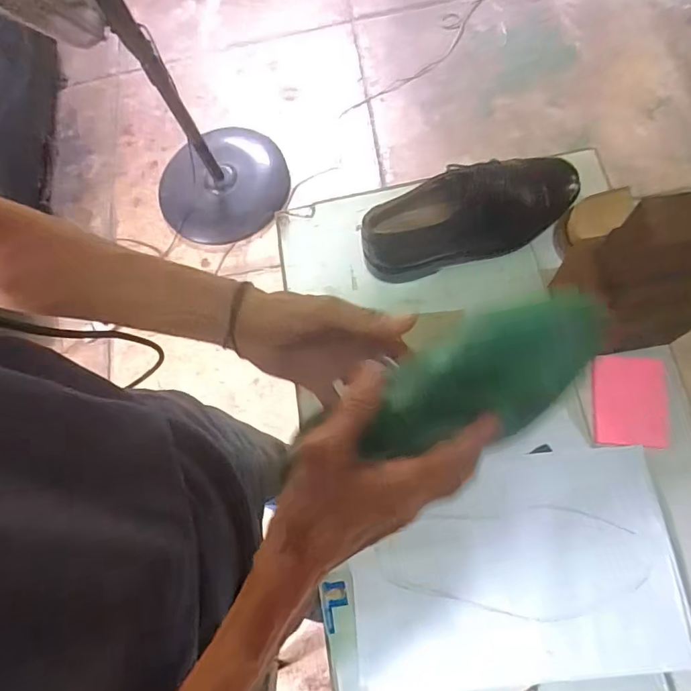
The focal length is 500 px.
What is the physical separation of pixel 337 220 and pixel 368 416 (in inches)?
16.76

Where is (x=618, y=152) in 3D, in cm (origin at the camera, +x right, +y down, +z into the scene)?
(88.4, -62.5, 162.3)

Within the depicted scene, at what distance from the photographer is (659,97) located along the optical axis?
1602mm

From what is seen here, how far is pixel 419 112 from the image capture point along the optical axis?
162.2cm

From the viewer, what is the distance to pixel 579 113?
1642mm

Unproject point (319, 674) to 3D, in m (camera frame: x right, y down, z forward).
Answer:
(-0.059, 0.756, 1.149)

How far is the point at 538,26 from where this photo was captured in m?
1.803

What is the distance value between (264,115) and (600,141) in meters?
1.104

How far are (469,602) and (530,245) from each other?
0.432 metres

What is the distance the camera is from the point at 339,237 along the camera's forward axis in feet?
2.249

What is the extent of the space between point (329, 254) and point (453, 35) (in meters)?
1.535

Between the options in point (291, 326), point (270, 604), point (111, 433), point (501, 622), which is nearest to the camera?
point (270, 604)

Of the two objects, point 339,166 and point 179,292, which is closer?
point 179,292

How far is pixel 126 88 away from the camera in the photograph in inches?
70.02

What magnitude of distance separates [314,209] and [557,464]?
0.450 meters

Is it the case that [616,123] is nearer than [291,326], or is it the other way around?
[291,326]

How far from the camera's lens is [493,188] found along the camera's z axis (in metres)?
0.584

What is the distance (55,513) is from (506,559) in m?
0.448

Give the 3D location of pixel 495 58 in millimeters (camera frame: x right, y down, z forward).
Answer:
(527, -1010, 1759)

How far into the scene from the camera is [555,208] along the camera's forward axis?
0.645m

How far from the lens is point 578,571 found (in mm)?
519

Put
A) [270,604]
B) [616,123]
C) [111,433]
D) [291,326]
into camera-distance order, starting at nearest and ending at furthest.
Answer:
[270,604]
[111,433]
[291,326]
[616,123]

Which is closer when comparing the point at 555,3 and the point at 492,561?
the point at 492,561
